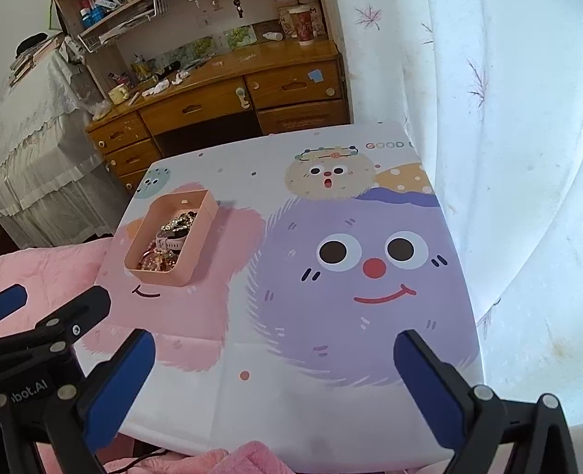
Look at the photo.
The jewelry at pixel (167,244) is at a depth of 18.2 in.
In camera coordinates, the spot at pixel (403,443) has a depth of 9.3 in.
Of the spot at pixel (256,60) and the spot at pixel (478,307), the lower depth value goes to the spot at pixel (478,307).
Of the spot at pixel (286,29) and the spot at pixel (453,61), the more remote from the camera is the spot at pixel (286,29).
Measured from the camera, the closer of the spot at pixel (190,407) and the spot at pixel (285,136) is the spot at pixel (190,407).
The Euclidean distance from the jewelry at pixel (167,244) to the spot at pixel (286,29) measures 46.0 in.
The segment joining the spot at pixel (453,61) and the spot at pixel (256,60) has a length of 35.5 in.
